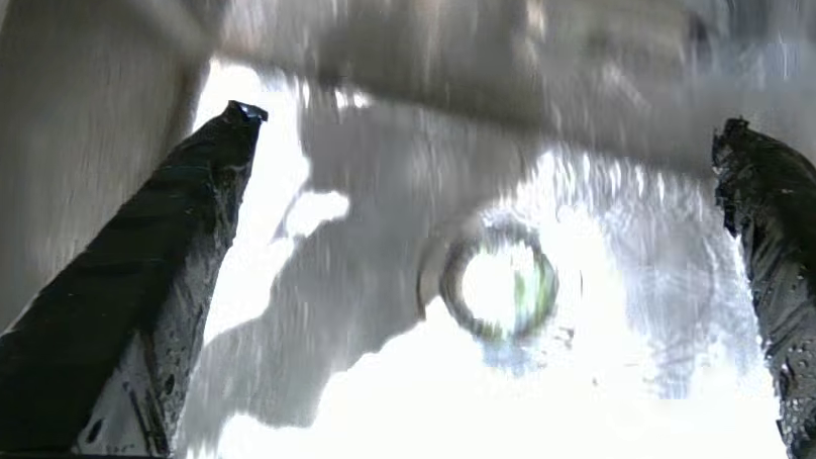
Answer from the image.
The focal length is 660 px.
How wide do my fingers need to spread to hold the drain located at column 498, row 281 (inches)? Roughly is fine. I'd estimate 3 in.
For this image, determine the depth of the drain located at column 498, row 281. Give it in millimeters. I'd estimate 479 mm.
